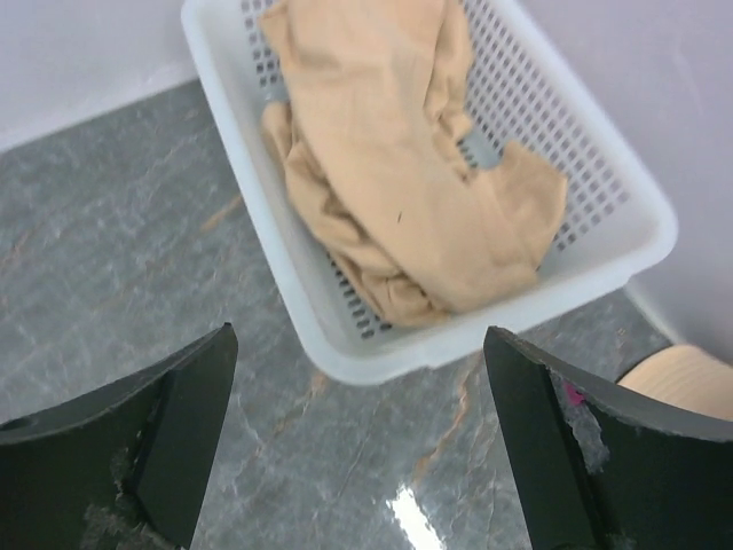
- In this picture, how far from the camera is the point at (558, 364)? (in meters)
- 0.105 m.
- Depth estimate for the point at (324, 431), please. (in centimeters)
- Close to 33.4 cm.
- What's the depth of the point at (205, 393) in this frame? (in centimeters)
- Depth: 12.2 cm.
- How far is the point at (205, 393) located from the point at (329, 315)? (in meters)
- Somewhere around 0.212 m.
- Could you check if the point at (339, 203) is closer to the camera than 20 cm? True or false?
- False.
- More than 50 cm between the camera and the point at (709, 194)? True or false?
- False.
